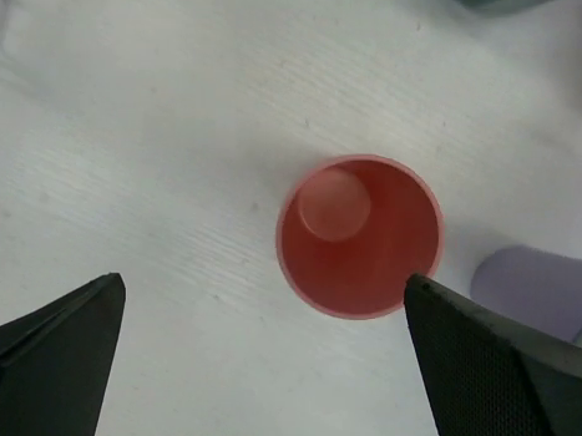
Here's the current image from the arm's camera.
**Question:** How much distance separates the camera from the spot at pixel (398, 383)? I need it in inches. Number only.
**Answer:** 14.0

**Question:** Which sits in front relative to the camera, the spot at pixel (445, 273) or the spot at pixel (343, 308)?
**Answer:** spot at pixel (343, 308)

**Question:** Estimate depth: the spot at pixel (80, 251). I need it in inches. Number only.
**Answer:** 13.0

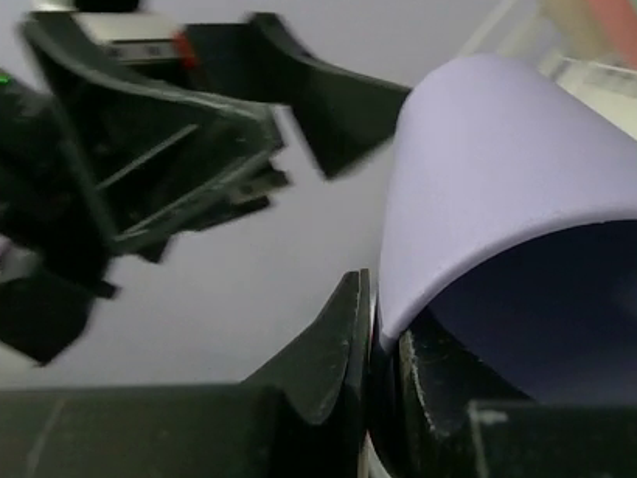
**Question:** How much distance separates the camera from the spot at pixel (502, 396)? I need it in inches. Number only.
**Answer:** 3.1

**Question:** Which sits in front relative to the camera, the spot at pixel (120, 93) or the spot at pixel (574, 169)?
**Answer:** spot at pixel (574, 169)

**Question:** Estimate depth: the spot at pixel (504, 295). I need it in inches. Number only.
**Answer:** 6.4

